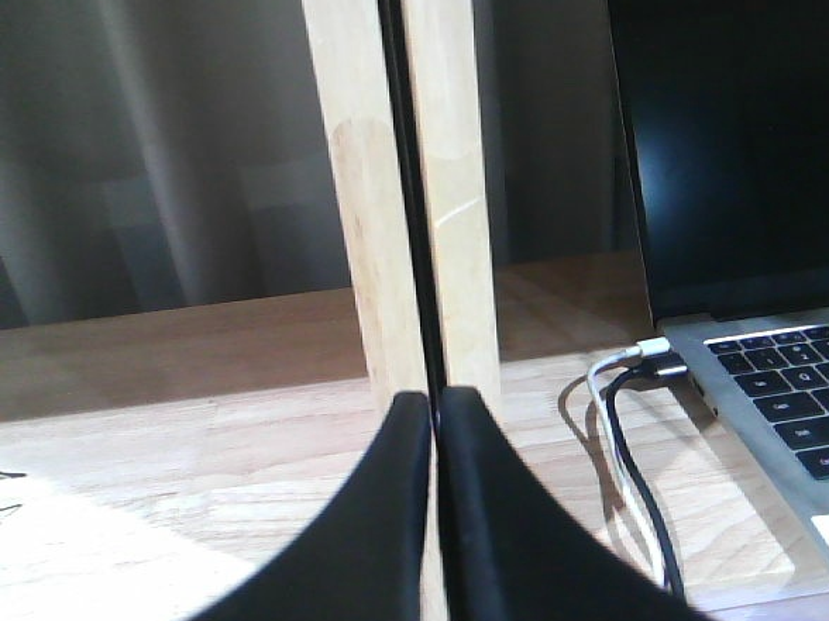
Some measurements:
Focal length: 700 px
Quick sanity check: is the laptop closer than 700 mm to the end effector tips? Answer yes or no.
Yes.

